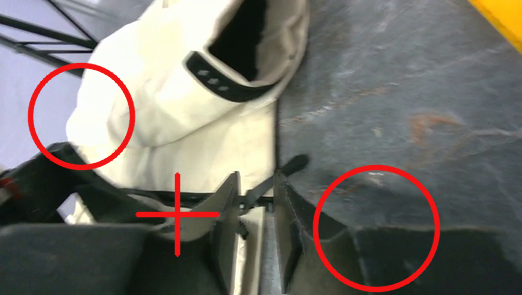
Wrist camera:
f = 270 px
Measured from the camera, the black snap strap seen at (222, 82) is 5.4 in away.
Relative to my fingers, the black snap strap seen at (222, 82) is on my left.
